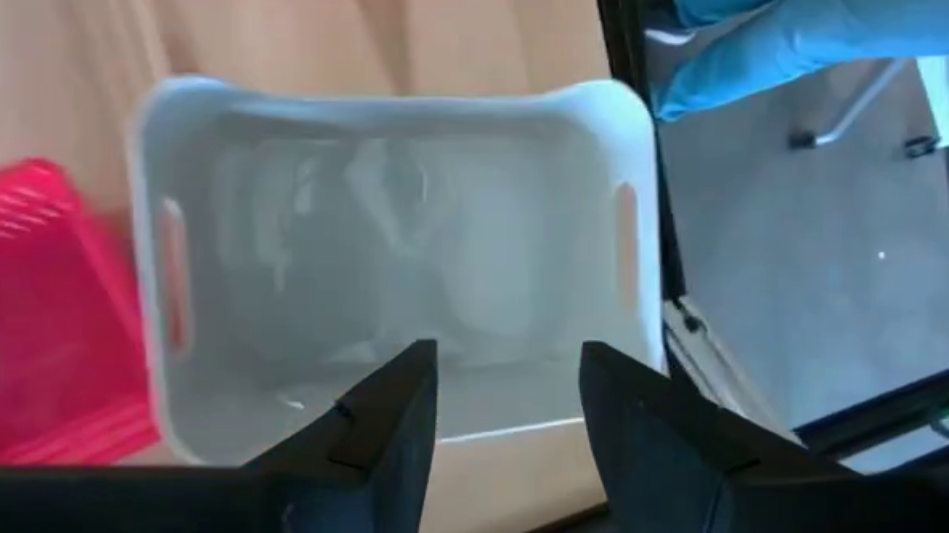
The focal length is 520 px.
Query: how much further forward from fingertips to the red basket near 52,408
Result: 10.4 cm.
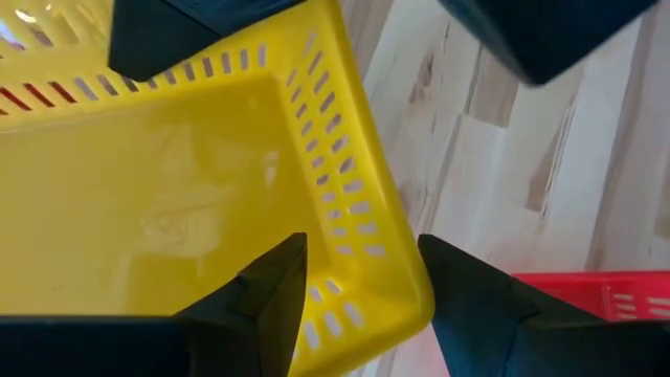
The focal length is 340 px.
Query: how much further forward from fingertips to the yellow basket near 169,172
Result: 9.7 cm.
